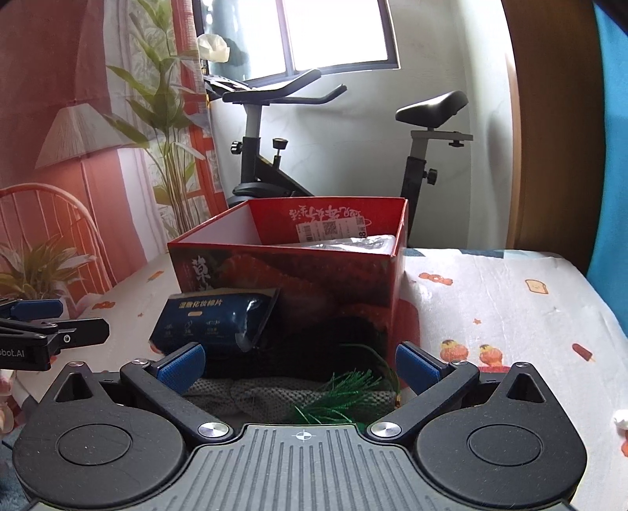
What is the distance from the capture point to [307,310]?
332mm

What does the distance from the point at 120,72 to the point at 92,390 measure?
0.782m

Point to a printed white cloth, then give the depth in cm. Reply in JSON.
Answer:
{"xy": [510, 307], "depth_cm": 35.0}

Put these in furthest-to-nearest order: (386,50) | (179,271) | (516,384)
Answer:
1. (386,50)
2. (179,271)
3. (516,384)

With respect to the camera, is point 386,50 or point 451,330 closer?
point 451,330

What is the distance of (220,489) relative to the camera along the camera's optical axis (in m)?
0.042

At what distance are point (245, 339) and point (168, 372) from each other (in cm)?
17.2

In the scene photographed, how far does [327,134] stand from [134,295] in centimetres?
98.9

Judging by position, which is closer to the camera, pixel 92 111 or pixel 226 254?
pixel 226 254

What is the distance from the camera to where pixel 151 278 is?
0.607m

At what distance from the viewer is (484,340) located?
30.9cm

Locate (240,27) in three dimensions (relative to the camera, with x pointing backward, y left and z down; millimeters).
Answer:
(-1128, 324, -1316)

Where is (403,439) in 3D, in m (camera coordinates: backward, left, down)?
(-0.060, -0.025, 0.040)

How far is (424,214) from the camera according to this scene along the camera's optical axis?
1.170m

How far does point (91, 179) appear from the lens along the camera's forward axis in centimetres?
49.7

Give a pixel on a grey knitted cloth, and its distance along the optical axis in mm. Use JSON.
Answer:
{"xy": [283, 397], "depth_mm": 243}

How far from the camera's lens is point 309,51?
110.2cm

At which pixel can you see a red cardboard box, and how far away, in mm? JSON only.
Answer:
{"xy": [291, 271], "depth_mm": 315}

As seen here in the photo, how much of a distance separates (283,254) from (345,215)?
222 millimetres

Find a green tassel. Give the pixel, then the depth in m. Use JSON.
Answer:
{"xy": [342, 397], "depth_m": 0.228}

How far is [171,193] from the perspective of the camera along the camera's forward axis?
2.457 feet
